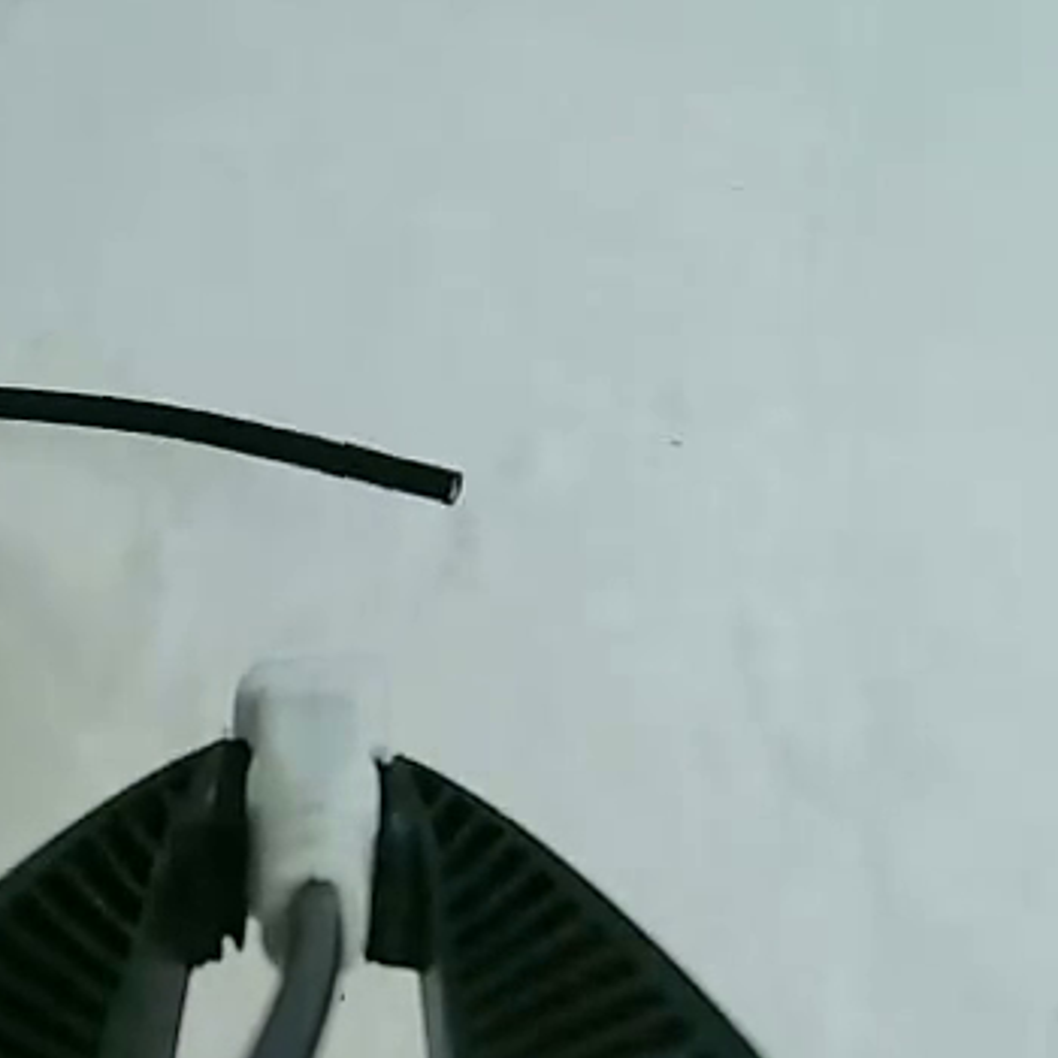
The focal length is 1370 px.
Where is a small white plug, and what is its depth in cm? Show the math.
Pixel: (309, 823)
Edge pixels: (248, 817), (380, 805)
Span in pixels = √((380 − 248)² + (817 − 805)²) = 133 px
Real span ≈ 1.2 cm
Distance from the camera = focal length × real span / span in pixels = 1370 × 1.2 / 133 = 12.4 cm
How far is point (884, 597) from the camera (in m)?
0.261
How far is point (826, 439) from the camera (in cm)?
27.3
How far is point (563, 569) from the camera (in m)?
0.258
